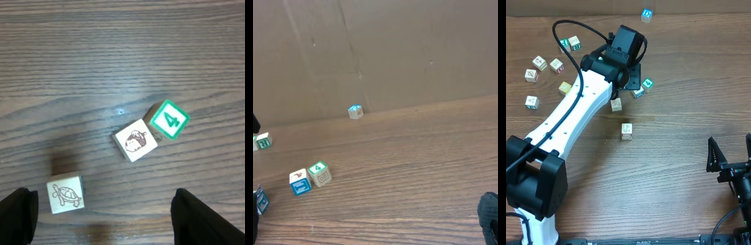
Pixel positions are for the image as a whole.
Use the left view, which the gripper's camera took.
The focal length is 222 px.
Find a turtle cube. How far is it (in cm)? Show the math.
Location: (67, 194)
Opposite edges: (48, 196), (82, 189)
Apparent span = √((82 − 48)² + (196 − 189)²) = 35 px
Actual span ≈ 3.1 cm
Depth = focal length × actual span ÷ apparent span = 222 × 3.1 ÷ 35 = 19.7 cm
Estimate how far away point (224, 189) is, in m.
0.24
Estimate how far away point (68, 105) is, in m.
0.23
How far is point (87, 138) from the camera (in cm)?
23.3
